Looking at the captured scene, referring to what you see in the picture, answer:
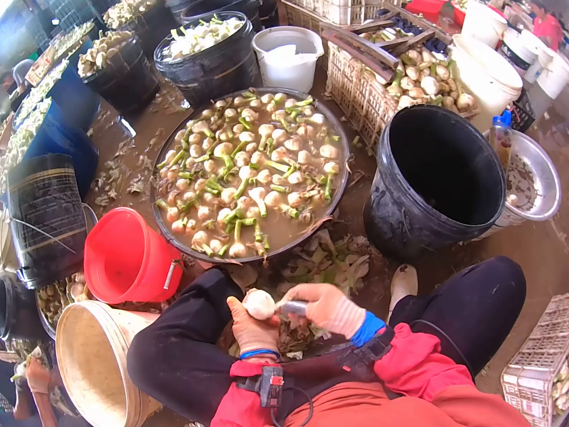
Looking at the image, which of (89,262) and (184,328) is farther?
(89,262)

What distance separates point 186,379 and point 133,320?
9.35 inches

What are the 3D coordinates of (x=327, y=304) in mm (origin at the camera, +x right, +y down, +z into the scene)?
(68, 140, 357)

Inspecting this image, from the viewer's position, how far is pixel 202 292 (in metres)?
0.481

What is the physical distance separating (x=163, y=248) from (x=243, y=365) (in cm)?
41.7

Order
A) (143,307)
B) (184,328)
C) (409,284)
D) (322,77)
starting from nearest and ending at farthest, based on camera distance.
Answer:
(184,328), (409,284), (143,307), (322,77)

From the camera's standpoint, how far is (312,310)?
0.363 meters

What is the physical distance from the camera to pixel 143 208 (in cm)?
90.6

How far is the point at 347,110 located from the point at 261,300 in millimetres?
817

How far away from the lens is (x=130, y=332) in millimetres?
386

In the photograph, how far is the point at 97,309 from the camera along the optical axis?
37.1cm

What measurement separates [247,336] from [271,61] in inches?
34.58

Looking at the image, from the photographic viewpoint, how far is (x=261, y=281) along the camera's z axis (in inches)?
27.83

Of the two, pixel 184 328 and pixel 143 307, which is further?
pixel 143 307

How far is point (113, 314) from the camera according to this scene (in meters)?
0.394

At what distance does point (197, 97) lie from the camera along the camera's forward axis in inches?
31.79

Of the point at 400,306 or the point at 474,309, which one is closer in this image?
the point at 474,309

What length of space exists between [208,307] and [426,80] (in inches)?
32.47

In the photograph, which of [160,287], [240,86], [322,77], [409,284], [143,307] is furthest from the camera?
[322,77]

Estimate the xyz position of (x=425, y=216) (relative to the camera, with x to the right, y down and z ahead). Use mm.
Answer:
(257, 2, 397)

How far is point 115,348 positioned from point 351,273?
0.612 meters

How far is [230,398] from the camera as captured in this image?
1.019 ft

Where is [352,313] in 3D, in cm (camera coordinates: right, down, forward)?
(10.8, 15.4, 35.0)
